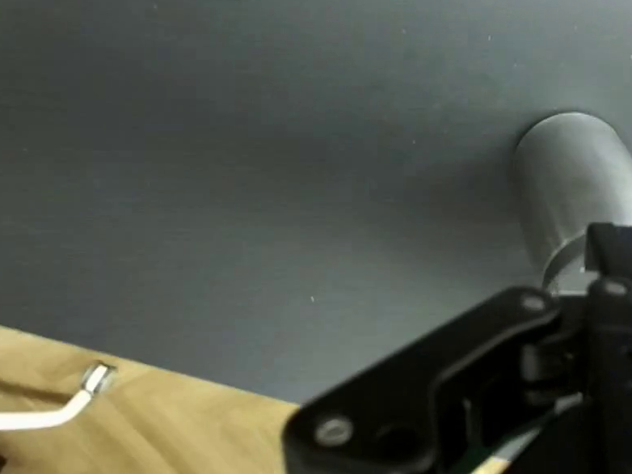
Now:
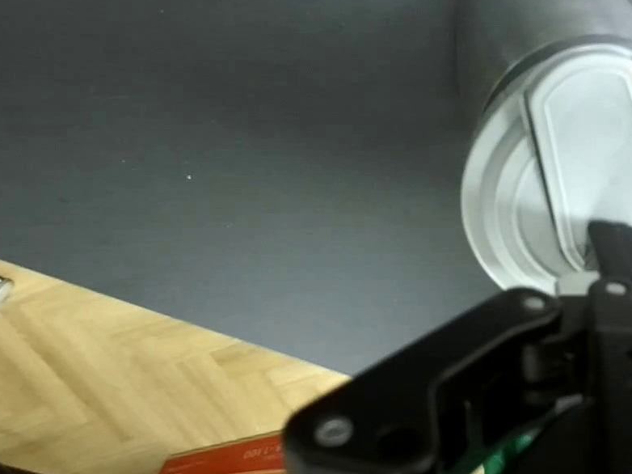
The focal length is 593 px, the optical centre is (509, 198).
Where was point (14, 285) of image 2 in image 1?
[118, 373]
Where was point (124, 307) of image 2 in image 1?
[212, 384]
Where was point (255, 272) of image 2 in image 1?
[365, 364]
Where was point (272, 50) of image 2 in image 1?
[375, 201]
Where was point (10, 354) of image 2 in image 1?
[114, 434]
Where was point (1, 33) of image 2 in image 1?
[183, 209]
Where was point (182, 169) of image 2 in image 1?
[310, 291]
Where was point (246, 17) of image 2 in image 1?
[356, 180]
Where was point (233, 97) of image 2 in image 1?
[347, 236]
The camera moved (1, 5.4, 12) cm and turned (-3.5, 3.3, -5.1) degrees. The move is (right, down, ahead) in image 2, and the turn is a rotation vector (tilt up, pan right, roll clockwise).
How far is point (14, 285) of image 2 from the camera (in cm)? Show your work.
Same point in image 1: (118, 373)
Lens distortion: small
With the camera's turn undone = (118, 373) rotated by (3.5, -3.3, 5.1) degrees = (60, 303)
Shift in x = 60 - 14 = 46 px
Pixels from centre = 60 - 509 = -449 px
Depth = (focal length × move right - pixels from centre × move ahead) / shift = (593 × 1 - (-449) × 12) / 46 = (593 - (-5388)) / 46 = 5981 / 46 = 130.0 cm
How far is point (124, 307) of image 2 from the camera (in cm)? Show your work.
Same point in image 1: (212, 384)
Lens distortion: small
With the camera's turn undone = (212, 384) rotated by (3.5, -3.3, 5.1) degrees = (159, 321)
Shift in x = 159 - 124 = 35 px
Pixels from centre = 159 - 509 = -350 px
Depth = (focal length × move right - pixels from centre × move ahead) / shift = (593 × 1 - (-350) × 12) / 35 = (593 - (-4200)) / 35 = 4793 / 35 = 136.9 cm
